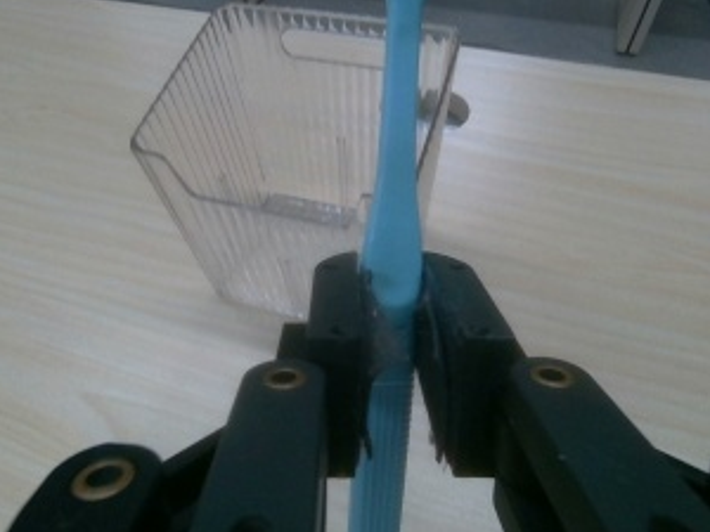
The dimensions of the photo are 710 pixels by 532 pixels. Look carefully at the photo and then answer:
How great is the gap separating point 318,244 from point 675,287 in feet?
0.643

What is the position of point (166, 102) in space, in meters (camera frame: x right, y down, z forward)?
(-0.076, -0.066, 0.203)

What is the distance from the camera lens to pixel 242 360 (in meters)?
0.255

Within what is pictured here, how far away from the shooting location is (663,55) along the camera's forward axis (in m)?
1.506

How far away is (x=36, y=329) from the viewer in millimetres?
268

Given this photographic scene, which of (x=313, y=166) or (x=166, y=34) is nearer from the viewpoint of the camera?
(x=313, y=166)

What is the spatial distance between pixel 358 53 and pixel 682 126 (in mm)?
243

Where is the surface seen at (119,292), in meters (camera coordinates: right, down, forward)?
(-0.130, 0.014, 0.280)

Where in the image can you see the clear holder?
(280, 164)

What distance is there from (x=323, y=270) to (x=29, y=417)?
8.71 inches

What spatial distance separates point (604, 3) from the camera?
166.9 cm

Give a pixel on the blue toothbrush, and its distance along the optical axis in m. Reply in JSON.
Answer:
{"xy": [396, 225], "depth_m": 0.093}

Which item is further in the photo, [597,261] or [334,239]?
[597,261]

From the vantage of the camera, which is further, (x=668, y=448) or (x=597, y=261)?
(x=597, y=261)

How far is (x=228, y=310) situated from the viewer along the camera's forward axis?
272 mm

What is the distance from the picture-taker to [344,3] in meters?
1.696

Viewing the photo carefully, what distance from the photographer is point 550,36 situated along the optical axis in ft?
5.179

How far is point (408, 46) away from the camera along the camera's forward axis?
0.091 meters

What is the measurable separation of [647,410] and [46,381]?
28.7cm
